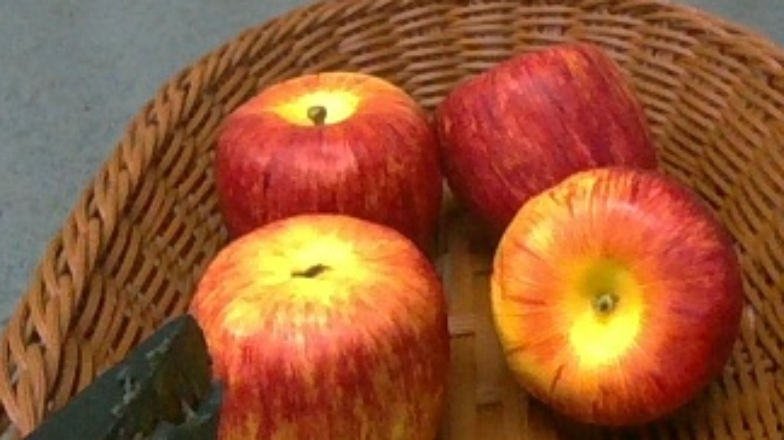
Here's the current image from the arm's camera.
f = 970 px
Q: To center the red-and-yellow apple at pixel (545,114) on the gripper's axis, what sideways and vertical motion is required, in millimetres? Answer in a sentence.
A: Shift 2 mm to the right and 77 mm down.
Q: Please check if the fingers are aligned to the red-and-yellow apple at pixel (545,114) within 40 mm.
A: no
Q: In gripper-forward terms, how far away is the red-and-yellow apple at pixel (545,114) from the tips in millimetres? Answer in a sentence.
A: I'd say 184 mm.
